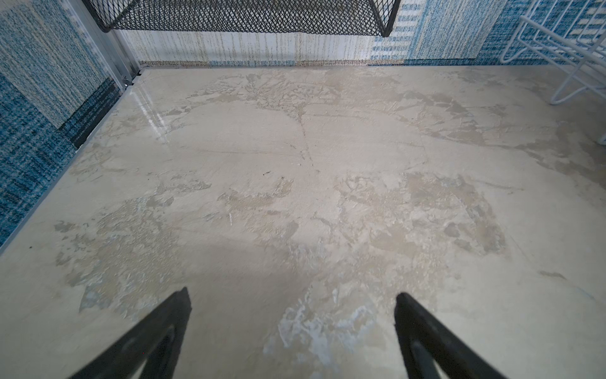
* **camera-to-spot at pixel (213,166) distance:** 22.6cm
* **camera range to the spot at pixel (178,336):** 8.3cm
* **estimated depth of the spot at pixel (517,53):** 34.6cm
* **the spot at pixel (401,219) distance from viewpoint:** 19.0cm
